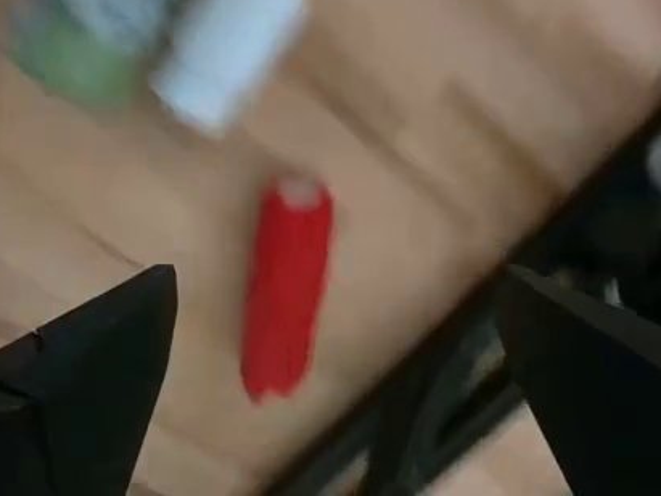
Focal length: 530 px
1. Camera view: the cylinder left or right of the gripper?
Left
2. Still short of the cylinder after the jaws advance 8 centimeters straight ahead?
Yep
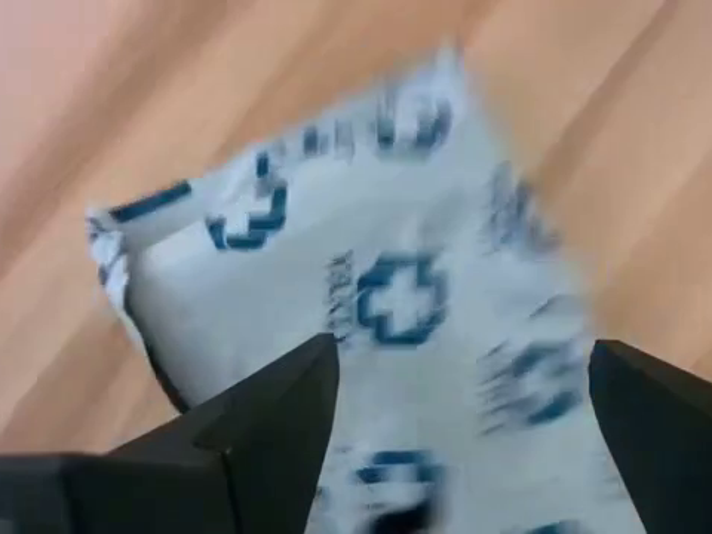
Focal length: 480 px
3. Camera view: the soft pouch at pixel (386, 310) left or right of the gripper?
Left
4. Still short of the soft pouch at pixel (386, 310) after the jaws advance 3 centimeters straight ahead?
Yep
